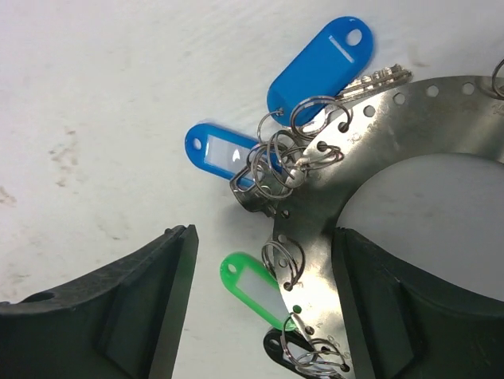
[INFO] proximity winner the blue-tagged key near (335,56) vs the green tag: The blue-tagged key
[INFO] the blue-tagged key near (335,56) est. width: 2.1cm
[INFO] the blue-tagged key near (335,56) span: 4.9cm
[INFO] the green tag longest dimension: 4.0cm
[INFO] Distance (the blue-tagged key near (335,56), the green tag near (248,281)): 10.8cm
